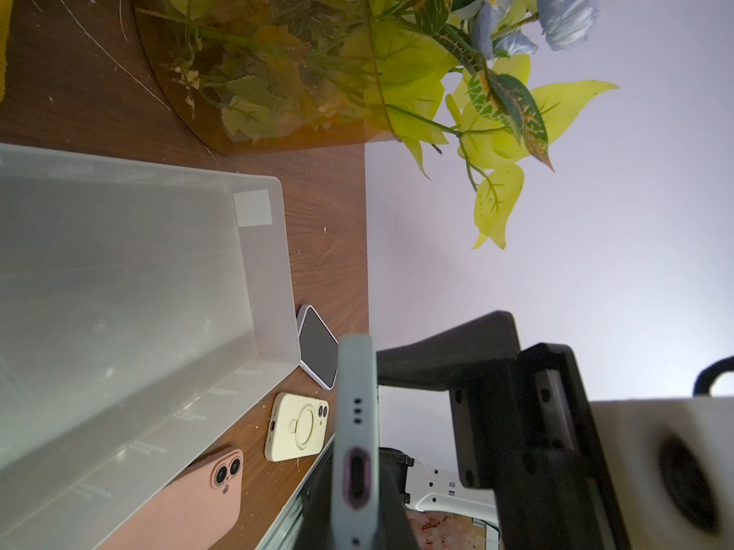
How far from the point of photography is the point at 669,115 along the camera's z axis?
569mm

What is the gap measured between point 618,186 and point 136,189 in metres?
0.735

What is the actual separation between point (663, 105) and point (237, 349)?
2.483 feet

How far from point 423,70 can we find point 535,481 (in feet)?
0.753

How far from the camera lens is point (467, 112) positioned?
23.0cm

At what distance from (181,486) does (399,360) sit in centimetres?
22.6

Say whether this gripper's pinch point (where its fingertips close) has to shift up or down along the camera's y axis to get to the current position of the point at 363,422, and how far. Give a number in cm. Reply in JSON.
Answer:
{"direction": "up", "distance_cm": 2.1}

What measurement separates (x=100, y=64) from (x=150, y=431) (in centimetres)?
23.8

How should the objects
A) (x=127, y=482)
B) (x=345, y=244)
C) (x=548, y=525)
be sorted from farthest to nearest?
(x=345, y=244), (x=127, y=482), (x=548, y=525)

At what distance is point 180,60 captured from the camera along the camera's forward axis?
23.0 centimetres

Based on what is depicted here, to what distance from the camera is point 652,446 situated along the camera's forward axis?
3.66 inches

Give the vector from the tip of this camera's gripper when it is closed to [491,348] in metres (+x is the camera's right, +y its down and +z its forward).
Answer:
(0.060, -0.025, 0.044)

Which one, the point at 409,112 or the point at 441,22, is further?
the point at 409,112

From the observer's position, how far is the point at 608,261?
620 mm

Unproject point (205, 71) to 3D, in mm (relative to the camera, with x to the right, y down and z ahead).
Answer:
(-123, -144, 232)

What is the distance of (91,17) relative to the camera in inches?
7.36

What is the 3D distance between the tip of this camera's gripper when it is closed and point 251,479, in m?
0.308

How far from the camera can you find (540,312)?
0.662 m

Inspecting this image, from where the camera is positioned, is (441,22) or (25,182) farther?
(441,22)

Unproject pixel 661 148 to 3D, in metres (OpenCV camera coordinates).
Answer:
(0.499, -0.202, 0.578)

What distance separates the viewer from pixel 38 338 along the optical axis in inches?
6.14

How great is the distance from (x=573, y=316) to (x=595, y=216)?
0.604ft

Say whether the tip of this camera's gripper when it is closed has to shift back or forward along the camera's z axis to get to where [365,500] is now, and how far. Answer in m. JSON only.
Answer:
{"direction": "back", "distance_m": 0.026}

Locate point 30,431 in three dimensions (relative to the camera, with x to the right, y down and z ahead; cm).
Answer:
(-18.5, 8.0, 15.1)

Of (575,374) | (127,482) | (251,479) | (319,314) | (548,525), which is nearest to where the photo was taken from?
(548,525)

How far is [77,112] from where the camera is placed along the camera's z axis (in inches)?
6.98

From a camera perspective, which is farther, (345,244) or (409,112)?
(345,244)
